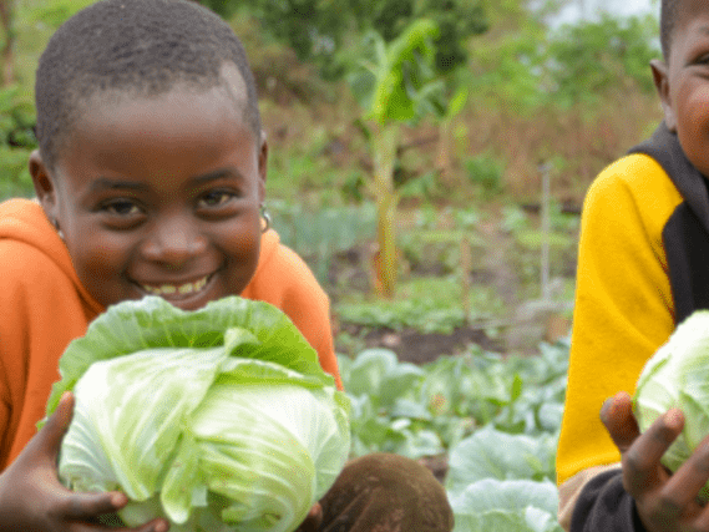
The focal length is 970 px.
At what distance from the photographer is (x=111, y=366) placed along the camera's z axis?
59.2 inches

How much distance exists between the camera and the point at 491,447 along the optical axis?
2.77m

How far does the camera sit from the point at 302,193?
17.7m

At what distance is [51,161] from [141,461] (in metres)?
0.65

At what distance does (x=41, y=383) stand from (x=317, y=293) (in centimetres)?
58

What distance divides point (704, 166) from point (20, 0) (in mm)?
35179

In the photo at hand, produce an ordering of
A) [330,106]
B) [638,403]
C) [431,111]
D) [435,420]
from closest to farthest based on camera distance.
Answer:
1. [638,403]
2. [435,420]
3. [431,111]
4. [330,106]

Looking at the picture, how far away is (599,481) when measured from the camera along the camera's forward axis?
168 centimetres

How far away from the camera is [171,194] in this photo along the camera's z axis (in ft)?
5.62

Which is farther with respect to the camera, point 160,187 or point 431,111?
point 431,111

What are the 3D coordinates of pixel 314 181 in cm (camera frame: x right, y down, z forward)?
(-74, -163, 1902)

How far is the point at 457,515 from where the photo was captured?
217cm

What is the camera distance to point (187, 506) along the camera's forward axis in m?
1.43

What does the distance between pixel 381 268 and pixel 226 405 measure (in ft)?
26.2

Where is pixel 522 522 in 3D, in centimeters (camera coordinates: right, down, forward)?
(37, 56, 211)

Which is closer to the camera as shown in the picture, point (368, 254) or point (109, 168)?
point (109, 168)

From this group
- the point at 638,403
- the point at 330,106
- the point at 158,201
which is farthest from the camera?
the point at 330,106

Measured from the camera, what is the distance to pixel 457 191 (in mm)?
19105

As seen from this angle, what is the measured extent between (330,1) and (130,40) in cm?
2198

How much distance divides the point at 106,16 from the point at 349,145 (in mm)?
18876

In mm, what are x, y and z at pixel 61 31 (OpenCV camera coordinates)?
(-544, -440, 1916)

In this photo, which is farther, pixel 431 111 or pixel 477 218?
pixel 477 218

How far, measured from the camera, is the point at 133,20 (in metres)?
1.81
